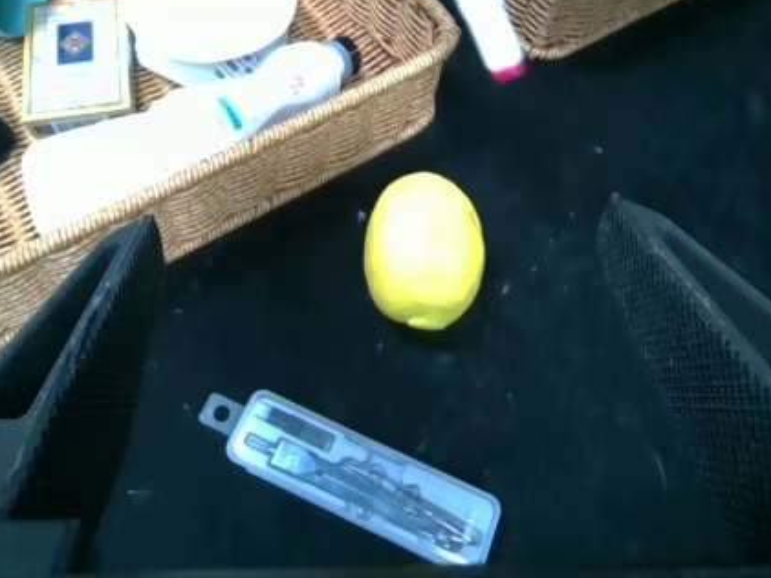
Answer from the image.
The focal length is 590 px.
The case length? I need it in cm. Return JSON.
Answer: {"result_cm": 14.6}
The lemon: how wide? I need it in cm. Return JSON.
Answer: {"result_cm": 5.8}
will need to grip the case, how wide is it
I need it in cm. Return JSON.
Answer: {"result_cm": 3.6}
